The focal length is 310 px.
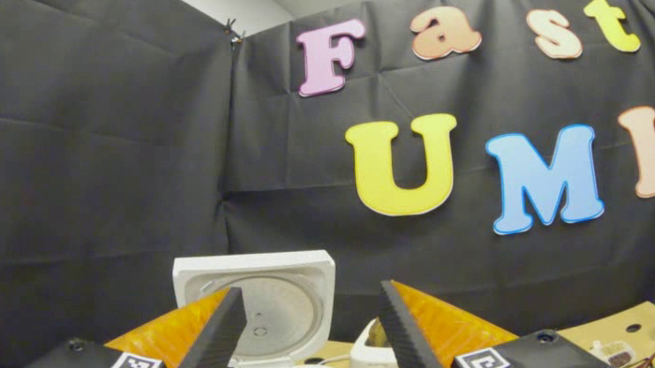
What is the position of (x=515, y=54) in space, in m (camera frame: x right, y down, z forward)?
(0.609, -0.442, 0.725)

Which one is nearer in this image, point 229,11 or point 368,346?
point 368,346

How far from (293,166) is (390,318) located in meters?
0.93

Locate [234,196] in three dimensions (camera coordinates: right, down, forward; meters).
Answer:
(-0.360, 0.058, 1.124)

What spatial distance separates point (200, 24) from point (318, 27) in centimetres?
53.7

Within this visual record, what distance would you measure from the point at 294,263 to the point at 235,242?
0.73 m

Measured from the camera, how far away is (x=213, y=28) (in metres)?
1.15

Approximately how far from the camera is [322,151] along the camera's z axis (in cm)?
99.5

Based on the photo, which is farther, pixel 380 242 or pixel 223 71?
pixel 223 71

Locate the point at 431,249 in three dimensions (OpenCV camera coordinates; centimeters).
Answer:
(29.5, 21.4, 79.6)

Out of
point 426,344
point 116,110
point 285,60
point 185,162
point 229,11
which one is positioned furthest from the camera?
point 229,11

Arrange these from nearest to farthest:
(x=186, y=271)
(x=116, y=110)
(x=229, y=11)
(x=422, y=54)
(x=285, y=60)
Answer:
(x=186, y=271)
(x=116, y=110)
(x=422, y=54)
(x=285, y=60)
(x=229, y=11)

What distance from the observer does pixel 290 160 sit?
3.427ft

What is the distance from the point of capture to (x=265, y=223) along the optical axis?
1.04m

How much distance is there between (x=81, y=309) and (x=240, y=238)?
65.7 cm

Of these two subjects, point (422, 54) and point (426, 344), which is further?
point (422, 54)

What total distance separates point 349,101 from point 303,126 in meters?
0.20

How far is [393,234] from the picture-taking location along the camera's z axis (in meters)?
0.85

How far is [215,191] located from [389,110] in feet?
2.47

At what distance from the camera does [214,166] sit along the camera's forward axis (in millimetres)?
1146

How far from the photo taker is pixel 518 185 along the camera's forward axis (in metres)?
0.70

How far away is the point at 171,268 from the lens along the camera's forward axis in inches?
35.70

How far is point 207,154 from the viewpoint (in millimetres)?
1115
